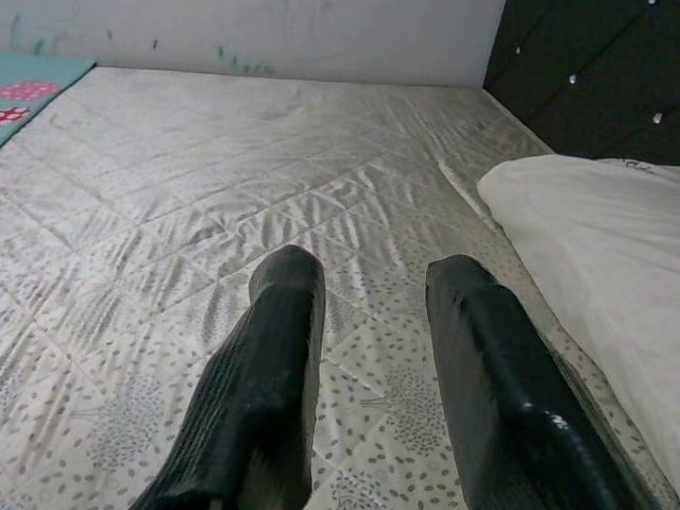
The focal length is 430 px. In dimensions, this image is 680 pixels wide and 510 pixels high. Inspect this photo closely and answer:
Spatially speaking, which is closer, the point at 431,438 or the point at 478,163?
the point at 431,438

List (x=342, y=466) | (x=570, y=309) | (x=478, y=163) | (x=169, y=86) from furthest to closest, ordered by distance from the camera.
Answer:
1. (x=169, y=86)
2. (x=478, y=163)
3. (x=570, y=309)
4. (x=342, y=466)

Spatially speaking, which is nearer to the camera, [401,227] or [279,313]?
[279,313]

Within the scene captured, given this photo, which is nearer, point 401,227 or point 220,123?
point 401,227

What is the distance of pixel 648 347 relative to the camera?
17.80 inches

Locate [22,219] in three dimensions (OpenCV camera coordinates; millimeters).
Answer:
(-485, -47, 664)

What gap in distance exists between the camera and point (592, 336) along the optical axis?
1.724 feet

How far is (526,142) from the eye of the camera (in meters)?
1.092

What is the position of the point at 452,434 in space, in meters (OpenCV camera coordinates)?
(0.024, 0.039, 0.092)

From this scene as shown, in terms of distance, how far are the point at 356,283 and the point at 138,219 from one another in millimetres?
361

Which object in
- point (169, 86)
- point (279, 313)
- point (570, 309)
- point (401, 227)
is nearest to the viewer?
point (279, 313)

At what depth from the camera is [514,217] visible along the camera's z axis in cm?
70.5

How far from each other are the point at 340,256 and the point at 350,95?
2.359 ft

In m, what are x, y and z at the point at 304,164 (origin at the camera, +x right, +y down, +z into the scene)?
(-0.074, -0.175, 0.887)

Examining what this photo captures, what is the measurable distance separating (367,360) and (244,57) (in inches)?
41.96

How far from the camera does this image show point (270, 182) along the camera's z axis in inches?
32.27

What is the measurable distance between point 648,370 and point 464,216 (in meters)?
0.409

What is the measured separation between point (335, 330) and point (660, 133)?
2.314 ft

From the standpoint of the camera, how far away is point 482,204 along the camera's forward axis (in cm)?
83.8

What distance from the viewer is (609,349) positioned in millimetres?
494

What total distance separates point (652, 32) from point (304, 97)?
0.774 m

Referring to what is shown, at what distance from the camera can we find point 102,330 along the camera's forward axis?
0.511 metres

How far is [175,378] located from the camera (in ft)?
1.543
